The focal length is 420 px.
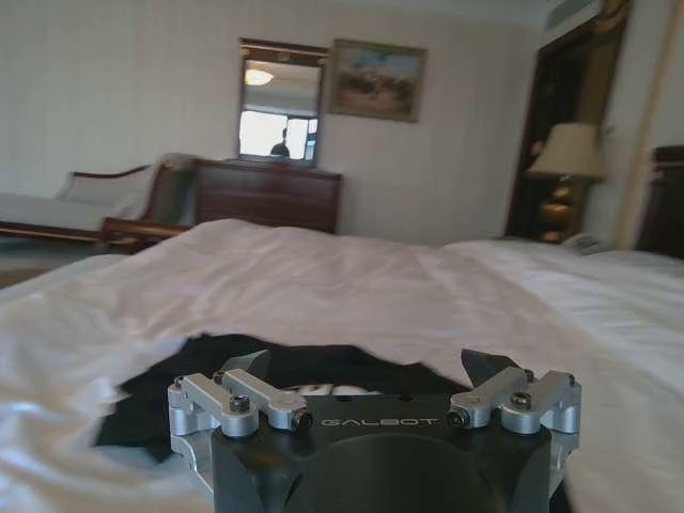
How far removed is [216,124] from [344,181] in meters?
1.195

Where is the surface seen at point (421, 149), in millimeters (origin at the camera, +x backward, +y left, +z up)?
(-3674, -677, 982)

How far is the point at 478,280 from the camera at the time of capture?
1203mm

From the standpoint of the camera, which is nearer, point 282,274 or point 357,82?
point 282,274

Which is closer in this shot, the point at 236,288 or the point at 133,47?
the point at 236,288

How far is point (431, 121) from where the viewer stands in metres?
3.626

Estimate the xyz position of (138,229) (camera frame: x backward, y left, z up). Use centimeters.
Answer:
(-188.3, 92.6, 14.4)

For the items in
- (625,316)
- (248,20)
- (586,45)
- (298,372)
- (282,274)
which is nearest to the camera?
(298,372)

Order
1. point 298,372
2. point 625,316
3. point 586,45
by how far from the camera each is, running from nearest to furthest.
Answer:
point 298,372 < point 625,316 < point 586,45

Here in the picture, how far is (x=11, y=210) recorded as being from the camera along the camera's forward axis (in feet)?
9.899

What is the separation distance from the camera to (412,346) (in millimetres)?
734

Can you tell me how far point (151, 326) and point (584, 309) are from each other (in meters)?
0.879

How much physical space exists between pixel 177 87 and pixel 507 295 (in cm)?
338.3

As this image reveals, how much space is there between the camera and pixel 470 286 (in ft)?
3.747

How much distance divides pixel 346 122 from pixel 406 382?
332.3 centimetres

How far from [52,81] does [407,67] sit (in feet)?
9.718

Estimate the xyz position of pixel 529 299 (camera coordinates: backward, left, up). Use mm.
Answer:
(-1098, -486, -101)

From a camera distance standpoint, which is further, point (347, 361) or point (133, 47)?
point (133, 47)

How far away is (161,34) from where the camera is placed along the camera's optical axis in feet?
11.190

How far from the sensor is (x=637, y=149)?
223.1 cm

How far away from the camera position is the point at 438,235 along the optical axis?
3.832 meters

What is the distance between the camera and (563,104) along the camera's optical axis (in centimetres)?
334.4

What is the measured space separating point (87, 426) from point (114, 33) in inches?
155.00
